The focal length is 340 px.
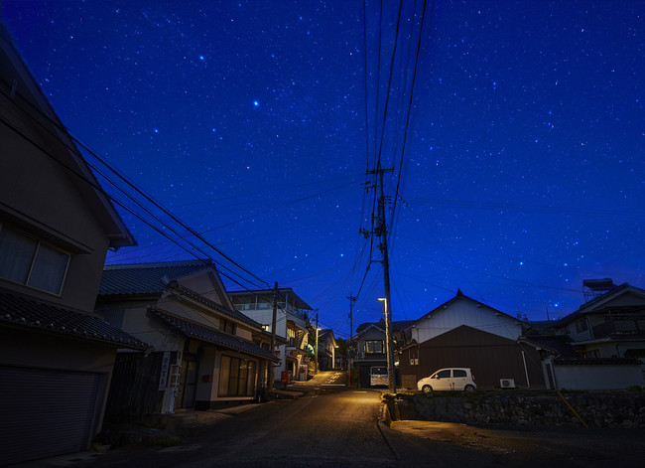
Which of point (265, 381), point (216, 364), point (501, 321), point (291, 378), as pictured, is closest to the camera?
point (216, 364)

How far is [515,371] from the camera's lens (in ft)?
93.2

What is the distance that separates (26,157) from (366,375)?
4045cm

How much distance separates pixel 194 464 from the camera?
307 inches

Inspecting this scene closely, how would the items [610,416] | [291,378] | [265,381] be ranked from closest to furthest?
[610,416]
[265,381]
[291,378]

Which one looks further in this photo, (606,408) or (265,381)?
(265,381)

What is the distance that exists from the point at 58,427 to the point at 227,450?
4.63 metres

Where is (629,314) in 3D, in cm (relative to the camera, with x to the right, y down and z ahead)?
(2550, 667, 2838)

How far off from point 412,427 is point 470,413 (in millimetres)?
3692

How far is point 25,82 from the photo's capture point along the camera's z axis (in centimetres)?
959

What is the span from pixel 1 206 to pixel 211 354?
39.5ft

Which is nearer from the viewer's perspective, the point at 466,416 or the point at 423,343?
the point at 466,416

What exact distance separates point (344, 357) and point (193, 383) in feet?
214

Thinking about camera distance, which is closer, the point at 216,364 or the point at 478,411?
the point at 478,411

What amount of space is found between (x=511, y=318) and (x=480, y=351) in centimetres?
398

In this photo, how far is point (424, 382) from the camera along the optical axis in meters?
26.7

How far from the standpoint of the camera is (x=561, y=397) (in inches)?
579

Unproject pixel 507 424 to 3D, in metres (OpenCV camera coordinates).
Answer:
(7.88, 8.12, 14.55)

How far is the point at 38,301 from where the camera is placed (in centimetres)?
946

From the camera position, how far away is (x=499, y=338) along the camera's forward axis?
29.8 m

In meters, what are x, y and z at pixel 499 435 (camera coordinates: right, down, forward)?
(6.17, 7.02, 11.91)

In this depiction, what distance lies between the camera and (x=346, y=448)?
30.8 feet

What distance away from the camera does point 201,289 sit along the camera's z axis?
19078mm
